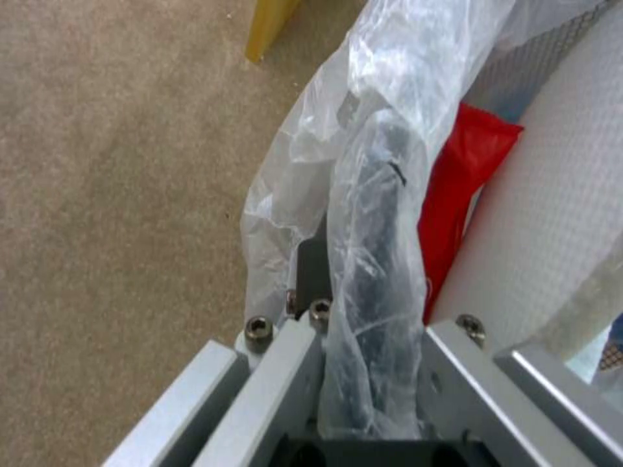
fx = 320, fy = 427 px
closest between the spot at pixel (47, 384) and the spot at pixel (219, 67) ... the spot at pixel (47, 384)
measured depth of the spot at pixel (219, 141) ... 483 mm
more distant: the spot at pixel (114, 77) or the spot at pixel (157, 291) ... the spot at pixel (114, 77)
